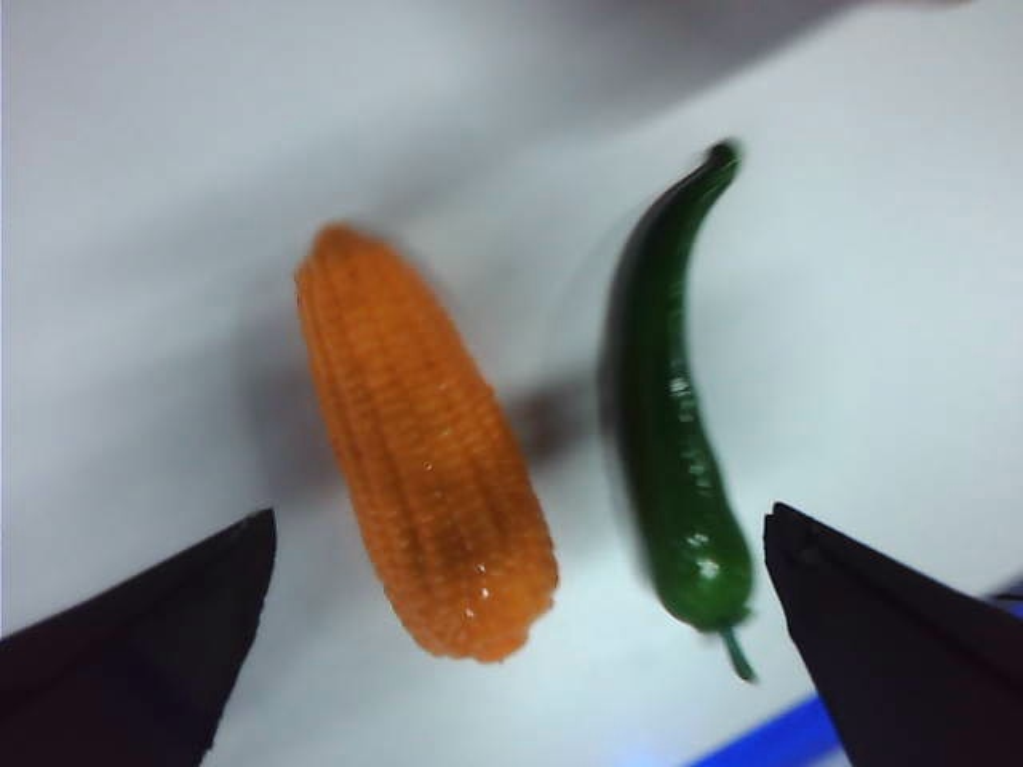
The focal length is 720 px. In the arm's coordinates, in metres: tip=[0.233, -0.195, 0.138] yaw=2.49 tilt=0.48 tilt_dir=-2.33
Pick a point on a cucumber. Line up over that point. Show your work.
Cucumber: pixel (673, 414)
Spot straight below the gripper: (511, 513)
Error right in the image ≈ 0.051 m
Error up in the image ≈ 0.029 m
Image right, in the arm's axes = (cos(yaw), sin(yaw)) = (cos(2.49), sin(2.49)) = (-0.795, 0.606)
Image up, in the arm's axes = (-sin(yaw), cos(yaw)) = (-0.606, -0.795)
Move = error right × image right + error up × image up = 0.051 × (-0.795, 0.606) + 0.029 × (-0.606, -0.795) = (-0.058, 0.008) m
Target = tip + move = (0.233, -0.195) + (-0.058, 0.008) = (0.175, -0.187) m
Distance to move = √((-0.058)² + 0.008²) = 0.059 m
Lined up to begin with (within 0.02 m)? 0.059 ≥ 0.02, so no
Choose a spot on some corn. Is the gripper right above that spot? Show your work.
Corn: pixel (427, 448)
Spot straight below the gripper: (511, 513)
Error right in the image ≈ -0.022 m
Error up in the image ≈ 0.017 m
Image right, in the arm's axes = (cos(yaw), sin(yaw)) = (cos(2.49), sin(2.49)) = (-0.795, 0.606)
Image up, in the arm's axes = (-sin(yaw), cos(yaw)) = (-0.606, -0.795)
Move = error right × image right + error up × image up = -0.022 × (-0.795, 0.606) + 0.017 × (-0.606, -0.795) = (0.007, -0.027) m
Target = tip + move = (0.233, -0.195) + (0.007, -0.027) = (0.240, -0.222) m
Distance to move = √(0.007² + (-0.027)²) = 0.028 m
Lined up (within 0.02 m)? 0.028 ≥ 0.02, so no
